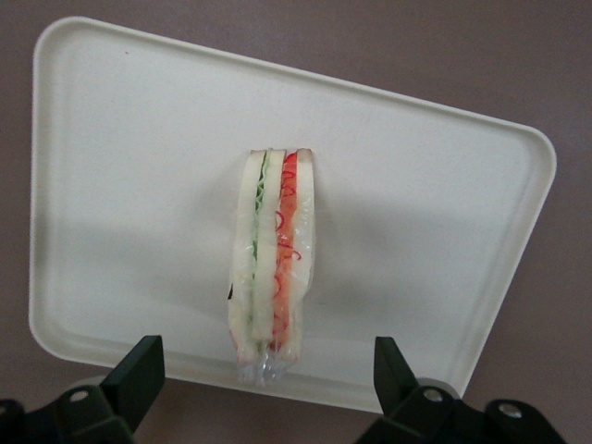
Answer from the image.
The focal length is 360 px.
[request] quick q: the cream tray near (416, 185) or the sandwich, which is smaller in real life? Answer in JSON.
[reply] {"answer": "sandwich"}
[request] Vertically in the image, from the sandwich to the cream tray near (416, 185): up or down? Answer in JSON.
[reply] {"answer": "up"}
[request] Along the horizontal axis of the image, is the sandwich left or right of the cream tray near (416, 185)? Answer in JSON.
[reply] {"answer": "left"}
